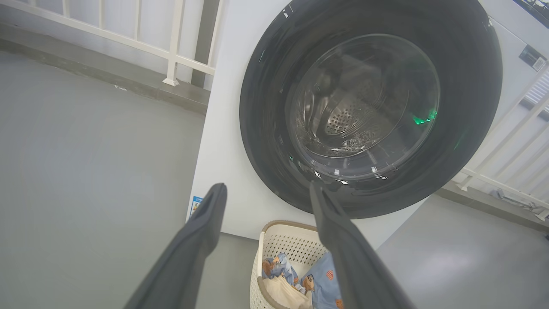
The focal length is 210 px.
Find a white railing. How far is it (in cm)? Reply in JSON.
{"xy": [171, 51], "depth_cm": 117.6}
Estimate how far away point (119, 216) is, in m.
0.573
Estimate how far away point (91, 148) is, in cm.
73.0
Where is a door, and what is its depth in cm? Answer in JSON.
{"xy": [266, 128], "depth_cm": 42.2}
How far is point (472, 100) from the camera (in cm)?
38.0
